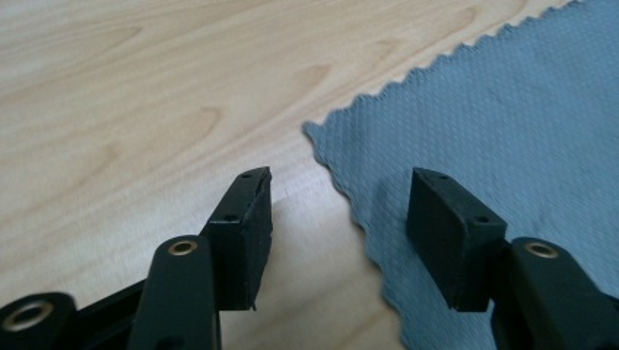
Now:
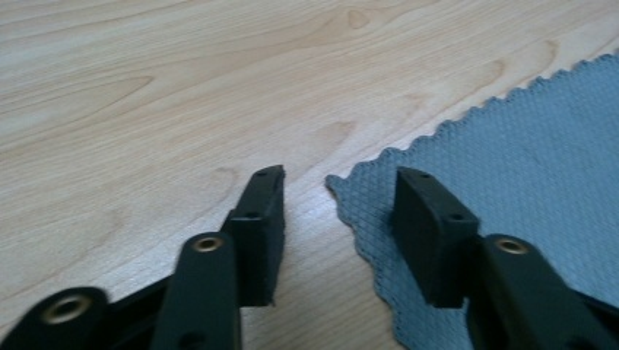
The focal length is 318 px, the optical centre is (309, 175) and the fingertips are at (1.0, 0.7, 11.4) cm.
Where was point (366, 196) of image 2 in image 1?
[341, 139]
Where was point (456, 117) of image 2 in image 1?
[425, 62]
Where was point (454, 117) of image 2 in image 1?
[424, 62]
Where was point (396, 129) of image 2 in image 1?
[368, 71]
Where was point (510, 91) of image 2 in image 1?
[478, 38]
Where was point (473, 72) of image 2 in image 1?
[446, 18]
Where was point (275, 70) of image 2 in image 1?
[256, 20]
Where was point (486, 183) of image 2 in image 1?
[452, 122]
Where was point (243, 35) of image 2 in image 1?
out of view
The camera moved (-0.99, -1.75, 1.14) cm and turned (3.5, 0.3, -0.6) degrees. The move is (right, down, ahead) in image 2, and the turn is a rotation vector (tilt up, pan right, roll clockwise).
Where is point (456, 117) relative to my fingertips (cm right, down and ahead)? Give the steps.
In image 1: (425, 62)
Lens distortion: small
Corrected for the turn = (425, 62) rotated by (-3.5, -0.3, 0.6) degrees = (422, 85)
Parallax in x = 422 - 456 = -34 px
Pixels from centre = 422 - 309 = 113 px
Depth = (focal length × move right - pixels from centre × move ahead) / parallax = (318 × (-0.99) - 113 × 1.14) / (-34) = (-314.82 - 128.82) / (-34) = -443.64 / (-34) = 13.0 cm
Right of the camera = (x - centre x) × depth / focal length = (456 - 309) × 13.0 / 318 = 6.0 cm
Down from the camera = (y - centre y) × depth / focal length = (117 - 175) × 13.0 / 318 = -2.4 cm
From the fingertips = (right, down, depth) - fingertips = (6.0, -2.4, 13.0) - (1.0, 0.7, 11.4) = (5.0, -3.1, 1.6) cm
Would the fingertips close on that exact spot? no
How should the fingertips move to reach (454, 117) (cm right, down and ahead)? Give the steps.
In image 1: (424, 62)
Lens distortion: small
Corrected for the turn = (424, 62) rotated by (-3.5, -0.3, 0.6) degrees = (421, 85)
Parallax in x = 421 - 454 = -33 px
Pixels from centre = 421 - 309 = 112 px
Depth = (focal length × move right - pixels from centre × move ahead) / parallax = (318 × (-0.99) - 112 × 1.14) / (-33) = (-314.82 - 127.68) / (-33) = -442.5 / (-33) = 13.4 cm
Right of the camera = (x - centre x) × depth / focal length = (454 - 309) × 13.4 / 318 = 6.1 cm
Down from the camera = (y - centre y) × depth / focal length = (117 - 175) × 13.4 / 318 = -2.4 cm
From the fingertips = (right, down, depth) - fingertips = (6.1, -2.4, 13.4) - (1.0, 0.7, 11.4) = (5.1, -3.1, 2.0) cm
Would the fingertips close on that exact spot? no
